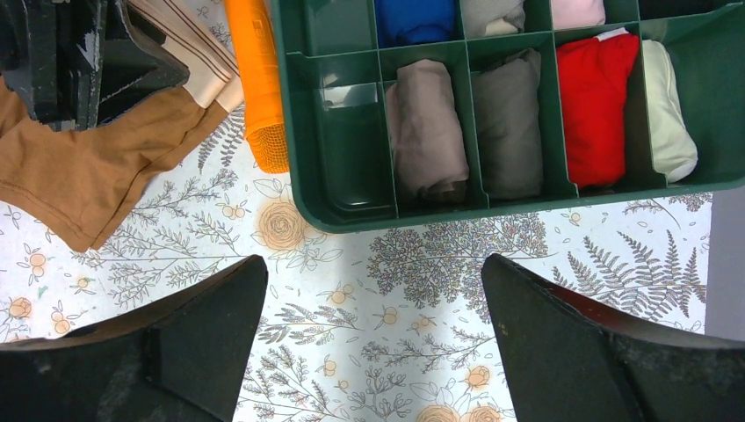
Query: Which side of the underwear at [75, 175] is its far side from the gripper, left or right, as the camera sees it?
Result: Left.
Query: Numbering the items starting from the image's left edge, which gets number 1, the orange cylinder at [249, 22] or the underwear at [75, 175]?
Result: The underwear.
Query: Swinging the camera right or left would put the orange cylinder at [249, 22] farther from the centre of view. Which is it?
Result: Right.
